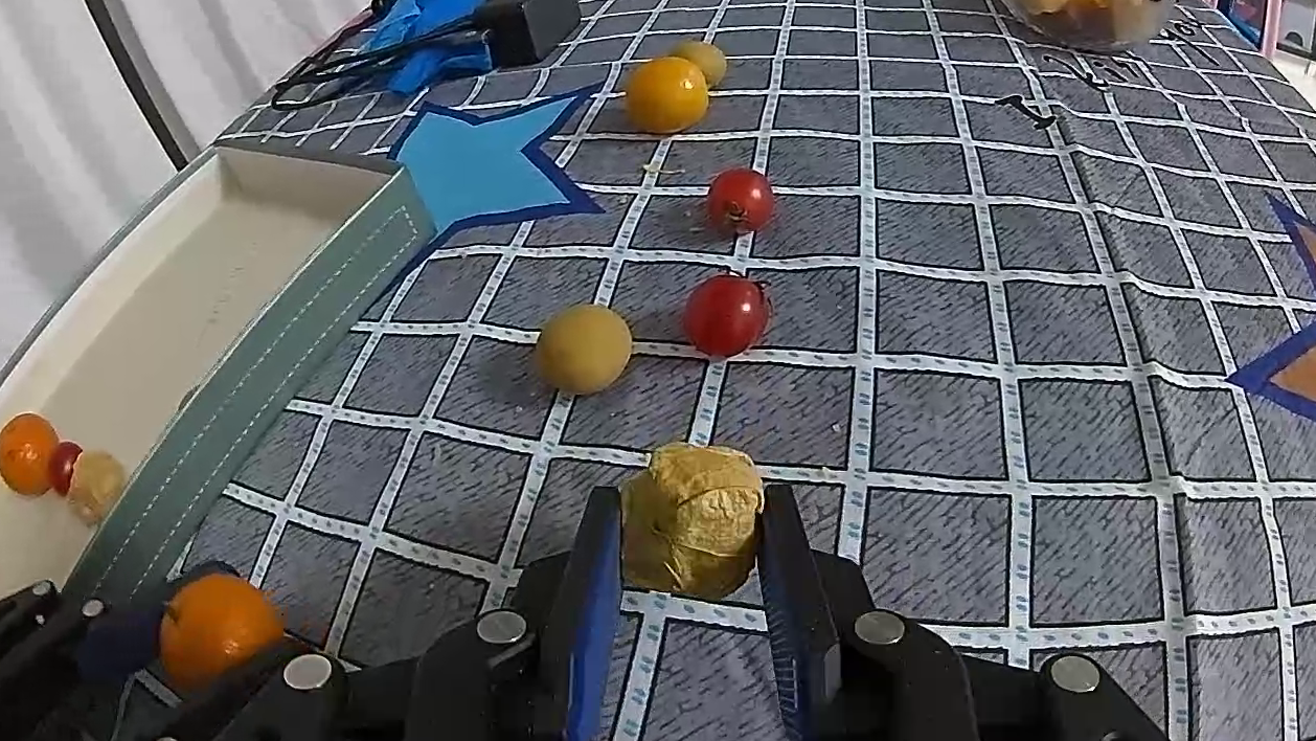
Query: Would a leftward swipe starting at the tomato at (728, 310), as seen by the camera, head toward the blue star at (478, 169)?
Result: yes
Query: If you ran a tape measure from the lens to each object, which of the blue star or the tomato at (728, 310) would give the smaller reading?
Result: the tomato
Query: Suppose the tomato at (728, 310) and the blue star swapped positions. From the camera's view, which side of the blue star would the tomato at (728, 310) sit on, left or right?
Result: left
Query: After mirroring the image top-to-bottom, which would appear higher, the blue star or the tomato at (728, 310)?
Result: the tomato
Query: In pixel coordinates where y counts downward from the top row, which of the blue star or the tomato at (728, 310) has the smaller y value?
Result: the blue star
